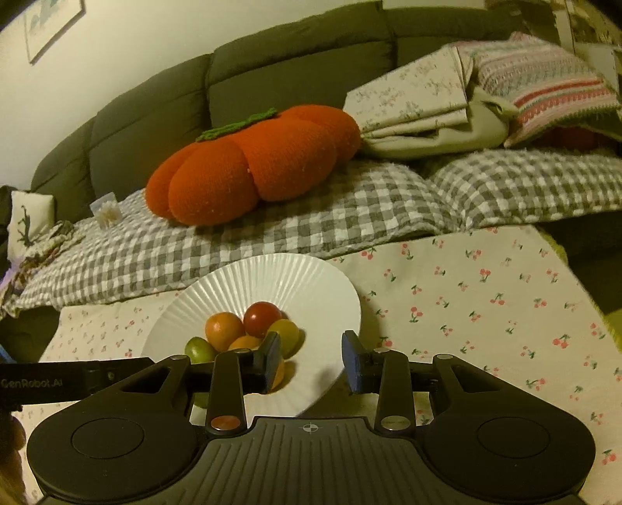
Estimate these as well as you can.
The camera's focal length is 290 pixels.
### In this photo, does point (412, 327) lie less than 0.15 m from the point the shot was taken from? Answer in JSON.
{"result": false}

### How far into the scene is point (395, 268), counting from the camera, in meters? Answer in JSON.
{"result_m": 0.297}

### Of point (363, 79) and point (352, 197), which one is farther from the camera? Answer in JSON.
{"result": "point (363, 79)"}

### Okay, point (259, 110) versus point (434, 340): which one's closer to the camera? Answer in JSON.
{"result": "point (434, 340)"}

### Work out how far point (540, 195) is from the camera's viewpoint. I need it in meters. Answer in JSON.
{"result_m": 0.299}

